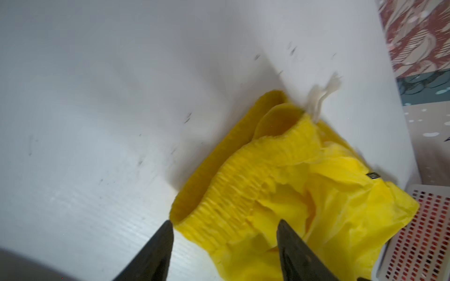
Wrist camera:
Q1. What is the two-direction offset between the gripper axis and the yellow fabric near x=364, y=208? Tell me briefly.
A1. Shift 11.2 inches right and 6.8 inches down.

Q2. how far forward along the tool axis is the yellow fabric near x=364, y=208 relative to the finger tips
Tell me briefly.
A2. About 6.2 inches, forward only.

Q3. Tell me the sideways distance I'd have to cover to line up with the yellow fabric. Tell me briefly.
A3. About 11.2 inches right, I think.

